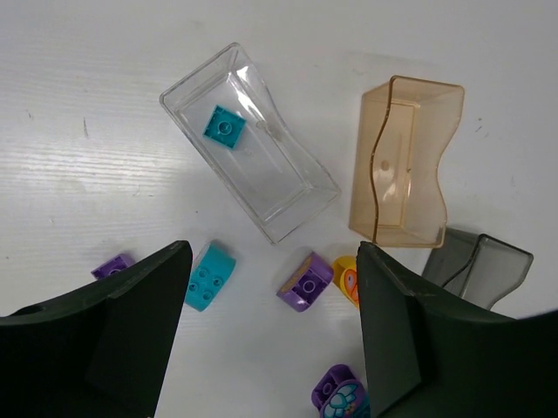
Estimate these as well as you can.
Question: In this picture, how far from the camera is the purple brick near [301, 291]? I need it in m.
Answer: 0.368 m

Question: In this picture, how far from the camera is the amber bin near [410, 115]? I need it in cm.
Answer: 38.7 cm

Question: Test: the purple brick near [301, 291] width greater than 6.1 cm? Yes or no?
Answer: no

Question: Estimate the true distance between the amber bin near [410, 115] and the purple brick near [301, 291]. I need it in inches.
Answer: 9.1 in

